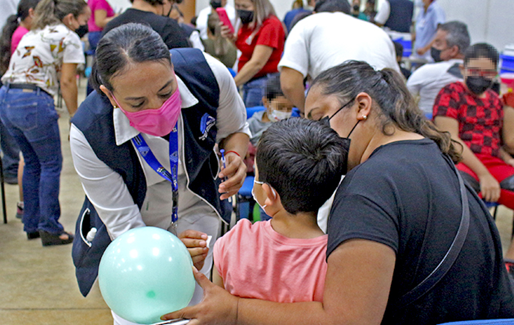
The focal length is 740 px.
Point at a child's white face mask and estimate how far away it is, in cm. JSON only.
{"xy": [254, 195], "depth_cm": 193.5}
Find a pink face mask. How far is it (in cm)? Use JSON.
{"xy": [156, 116], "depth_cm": 214.9}
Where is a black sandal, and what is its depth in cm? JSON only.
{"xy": [55, 238], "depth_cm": 397.1}
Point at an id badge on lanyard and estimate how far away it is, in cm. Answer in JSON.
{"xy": [161, 169], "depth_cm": 228.8}
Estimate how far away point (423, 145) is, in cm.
185.5
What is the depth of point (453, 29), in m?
4.528
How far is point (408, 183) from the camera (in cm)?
173.7
